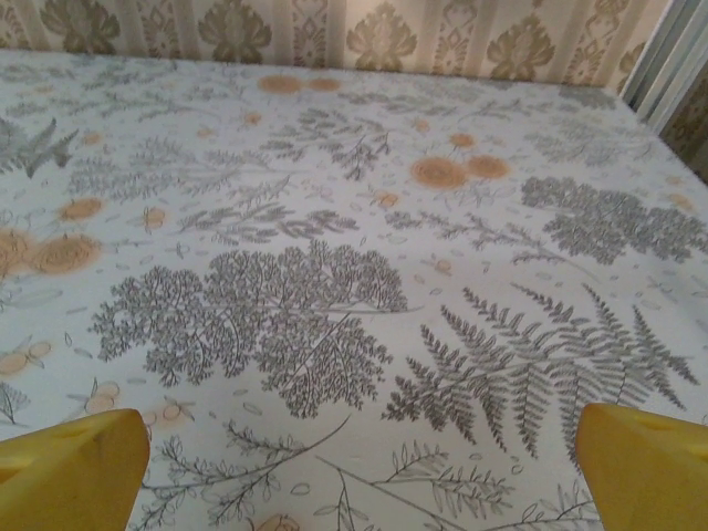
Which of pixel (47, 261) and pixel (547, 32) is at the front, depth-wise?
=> pixel (47, 261)
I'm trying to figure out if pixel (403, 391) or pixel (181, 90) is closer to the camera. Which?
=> pixel (403, 391)
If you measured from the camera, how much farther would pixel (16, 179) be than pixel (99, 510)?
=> about 196 millimetres
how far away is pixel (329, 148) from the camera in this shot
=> about 328 millimetres
